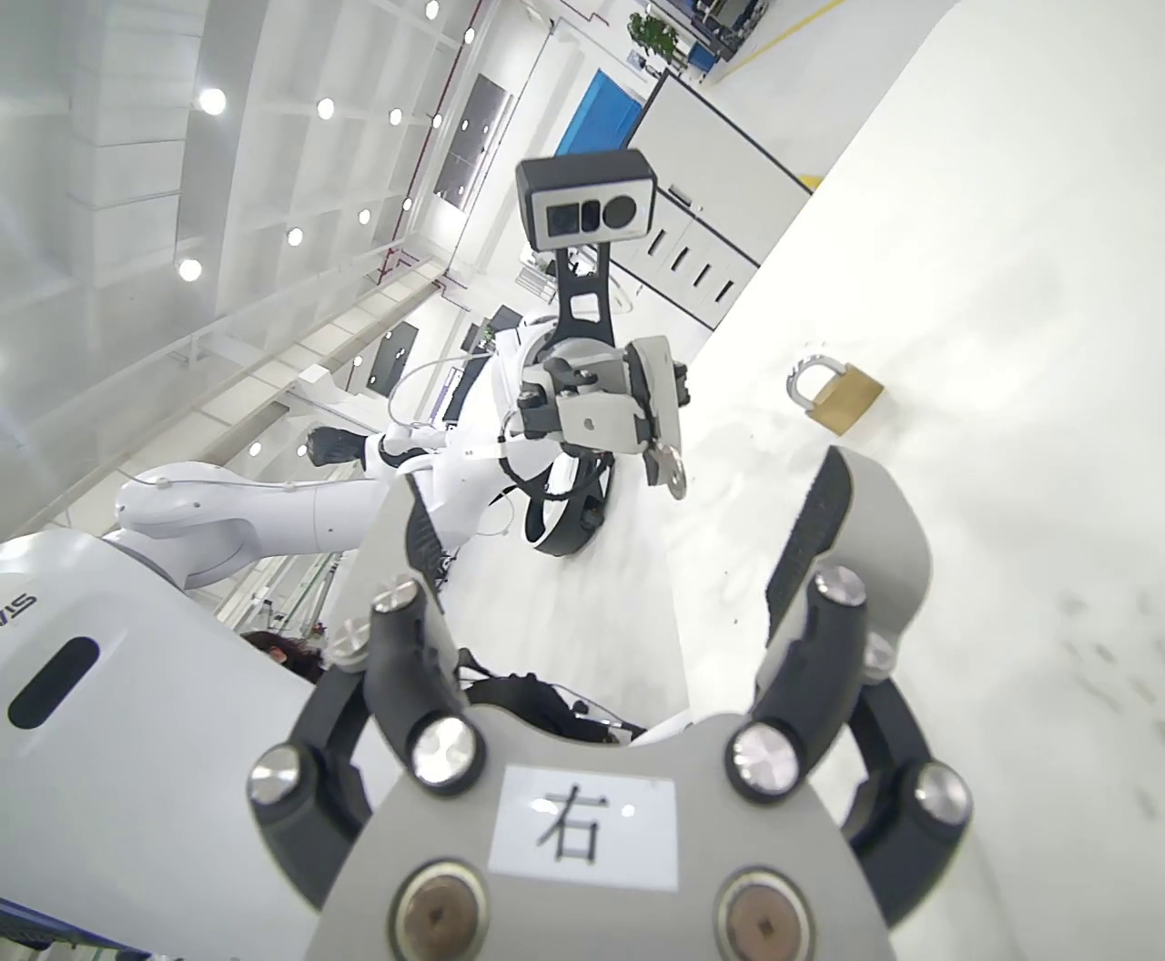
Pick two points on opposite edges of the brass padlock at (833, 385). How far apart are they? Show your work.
Physical span ≈ 4.3 cm
Edges: (812, 419), (848, 364)
Span in pixels = √((848 - 812)² + (419 - 364)²) = 66 px
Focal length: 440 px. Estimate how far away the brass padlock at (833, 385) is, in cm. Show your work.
Distance from the camera = focal length × physical span / span in pixels = 440 × 4.3 / 66 = 28.7 cm
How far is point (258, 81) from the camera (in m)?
2.98
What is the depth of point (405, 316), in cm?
577.8
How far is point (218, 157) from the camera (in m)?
3.02
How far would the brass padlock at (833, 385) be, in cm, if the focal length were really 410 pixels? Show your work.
Distance from the camera = focal length × physical span / span in pixels = 410 × 4.3 / 66 = 26.7 cm
